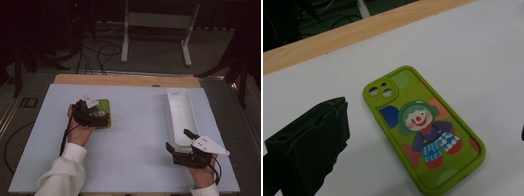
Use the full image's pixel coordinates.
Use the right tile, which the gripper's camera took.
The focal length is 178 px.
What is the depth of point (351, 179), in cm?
17.6
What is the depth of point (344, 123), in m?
0.081
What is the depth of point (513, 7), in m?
0.309
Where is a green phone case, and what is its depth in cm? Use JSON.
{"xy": [424, 129], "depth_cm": 18.8}
